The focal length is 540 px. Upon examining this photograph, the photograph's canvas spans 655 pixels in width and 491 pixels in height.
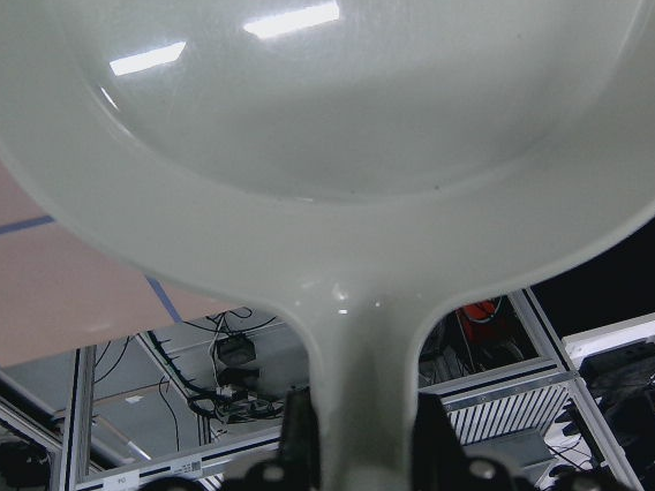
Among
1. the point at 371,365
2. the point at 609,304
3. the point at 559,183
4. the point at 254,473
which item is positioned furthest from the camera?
the point at 609,304

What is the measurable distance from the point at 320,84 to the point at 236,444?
3.717 feet

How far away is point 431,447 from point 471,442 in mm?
1380

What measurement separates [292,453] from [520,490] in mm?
49

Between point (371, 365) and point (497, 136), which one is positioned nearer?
point (371, 365)

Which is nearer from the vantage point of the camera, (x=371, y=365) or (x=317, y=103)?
(x=371, y=365)

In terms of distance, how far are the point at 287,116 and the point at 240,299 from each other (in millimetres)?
74

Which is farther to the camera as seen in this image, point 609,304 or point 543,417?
point 543,417

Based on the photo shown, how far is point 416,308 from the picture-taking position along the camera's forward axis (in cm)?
15.3

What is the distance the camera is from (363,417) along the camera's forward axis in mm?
141

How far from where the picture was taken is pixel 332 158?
0.20m

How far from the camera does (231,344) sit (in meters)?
1.99

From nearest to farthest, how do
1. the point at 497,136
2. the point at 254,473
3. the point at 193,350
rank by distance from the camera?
the point at 254,473
the point at 497,136
the point at 193,350

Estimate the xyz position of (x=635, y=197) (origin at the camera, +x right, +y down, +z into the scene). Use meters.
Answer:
(0.083, -0.013, 0.145)

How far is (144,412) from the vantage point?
8.193 ft

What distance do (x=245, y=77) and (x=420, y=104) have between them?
6.3 cm

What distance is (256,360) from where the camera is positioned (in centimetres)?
214.3

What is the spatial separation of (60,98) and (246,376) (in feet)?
7.01

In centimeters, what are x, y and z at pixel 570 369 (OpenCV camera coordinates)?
(54.8, 28.0, 122.0)

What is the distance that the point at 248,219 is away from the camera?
18.3 centimetres

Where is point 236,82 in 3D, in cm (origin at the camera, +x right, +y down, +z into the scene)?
(-3.2, -5.8, 18.8)

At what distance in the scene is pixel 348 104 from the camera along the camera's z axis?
0.627 ft

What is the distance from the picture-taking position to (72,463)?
1.21 meters
